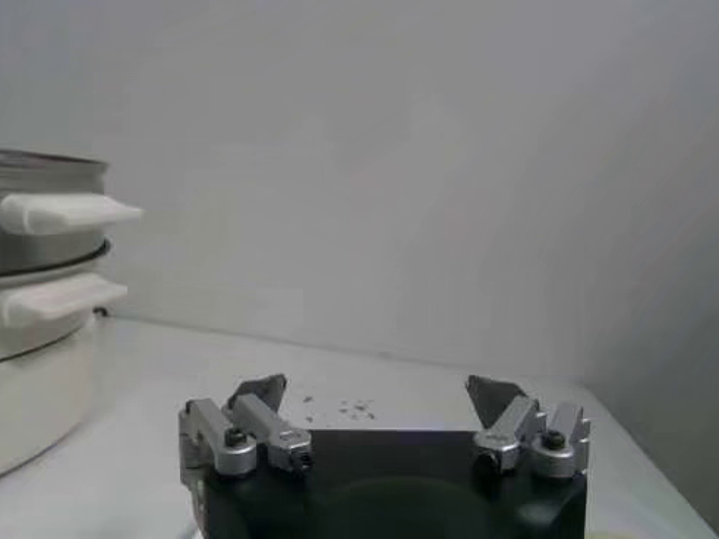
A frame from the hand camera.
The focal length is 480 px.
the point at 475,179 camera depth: 0.59 m
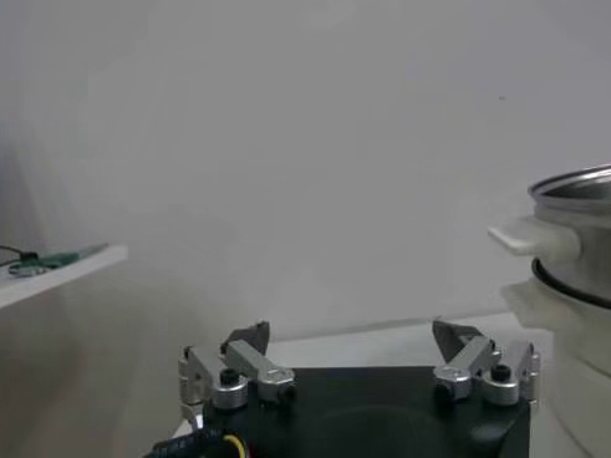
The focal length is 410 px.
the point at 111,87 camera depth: 0.68 m
